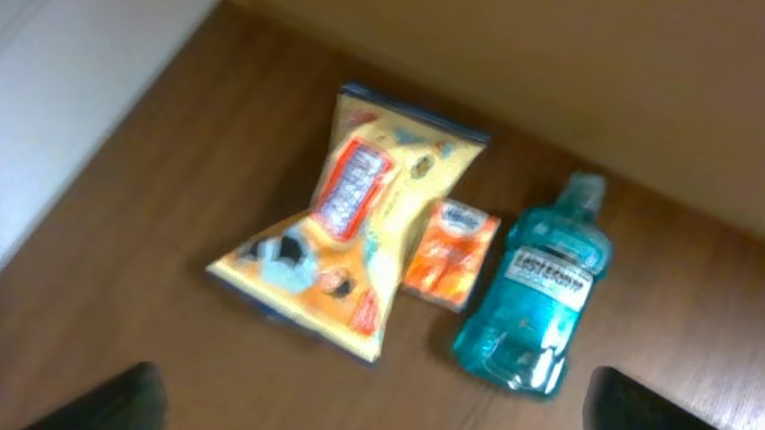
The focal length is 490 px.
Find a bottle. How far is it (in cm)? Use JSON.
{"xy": [513, 342], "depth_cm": 34.3}
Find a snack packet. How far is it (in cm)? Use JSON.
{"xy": [320, 268], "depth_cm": 33.1}
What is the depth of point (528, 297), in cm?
34.9
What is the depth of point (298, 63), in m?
0.486
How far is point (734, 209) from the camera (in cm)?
38.3
